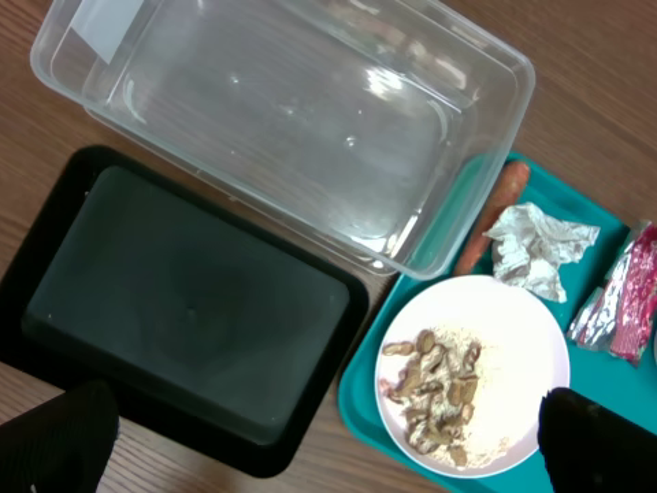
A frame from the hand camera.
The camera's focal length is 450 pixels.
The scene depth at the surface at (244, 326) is 15.6 inches.
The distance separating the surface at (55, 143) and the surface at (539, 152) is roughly 17.6 inches.
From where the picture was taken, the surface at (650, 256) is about 15.6 inches away.
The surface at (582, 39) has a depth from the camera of 17.4 inches.
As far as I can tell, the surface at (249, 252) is 15.7 inches from the camera.
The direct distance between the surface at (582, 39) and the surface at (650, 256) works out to 8.9 inches.
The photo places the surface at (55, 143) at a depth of 15.0 inches.
